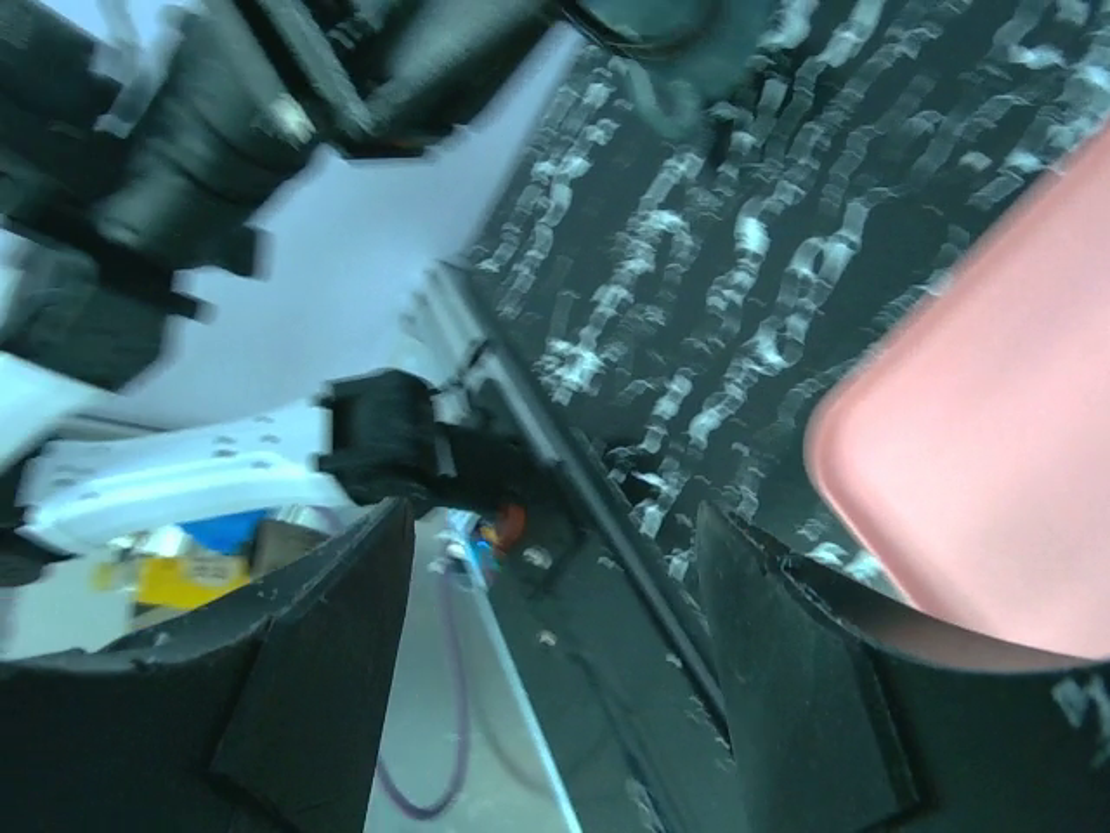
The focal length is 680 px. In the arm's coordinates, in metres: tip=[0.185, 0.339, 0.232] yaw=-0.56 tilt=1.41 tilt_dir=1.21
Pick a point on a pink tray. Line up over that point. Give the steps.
Pink tray: pixel (958, 452)
Going straight down, the gripper lands at: (968, 612)
Error right in the picture ~ 0.013 m
Error up in the picture ~ 0.064 m
Picture right, in the arm's axes = (cos(yaw), sin(yaw)) = (cos(-0.56), sin(-0.56)) = (0.847, -0.531)
Picture up, in the arm's axes = (-sin(yaw), cos(yaw)) = (0.531, 0.847)
Move = error right * picture right + error up * picture up = 0.013 * (0.847, -0.531) + 0.064 * (0.531, 0.847) = (0.045, 0.047) m
Target = tip + move = (0.185, 0.339) + (0.045, 0.047) = (0.230, 0.386) m
Length of the move = sqrt(0.045**2 + 0.047**2) = 0.065 m
Lined up before moving (within 0.02 m)? 0.065 >= 0.02, so no
